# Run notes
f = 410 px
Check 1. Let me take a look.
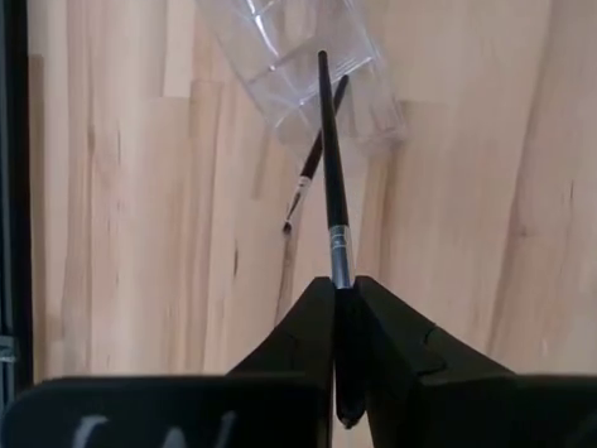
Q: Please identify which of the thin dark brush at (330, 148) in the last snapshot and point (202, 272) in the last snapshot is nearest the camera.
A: thin dark brush at (330, 148) in the last snapshot
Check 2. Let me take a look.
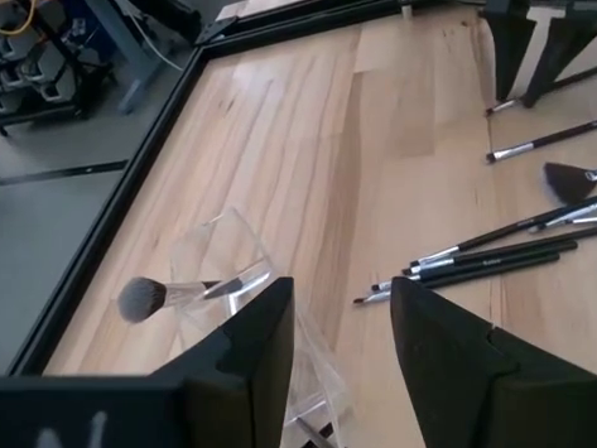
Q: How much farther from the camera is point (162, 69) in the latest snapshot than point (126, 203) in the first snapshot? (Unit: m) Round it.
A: 2.53
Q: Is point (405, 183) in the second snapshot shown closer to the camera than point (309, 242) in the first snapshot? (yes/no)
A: no
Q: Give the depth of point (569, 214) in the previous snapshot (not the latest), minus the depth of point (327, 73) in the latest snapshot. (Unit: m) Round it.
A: -0.26
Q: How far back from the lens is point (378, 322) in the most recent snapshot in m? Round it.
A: 0.29
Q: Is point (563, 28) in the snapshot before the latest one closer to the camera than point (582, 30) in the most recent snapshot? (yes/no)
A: yes
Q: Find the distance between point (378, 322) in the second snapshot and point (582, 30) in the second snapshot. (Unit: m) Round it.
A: 0.27
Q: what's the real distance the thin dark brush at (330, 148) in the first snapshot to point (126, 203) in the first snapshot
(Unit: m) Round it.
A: 0.25
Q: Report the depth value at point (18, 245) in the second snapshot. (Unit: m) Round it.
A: 2.16
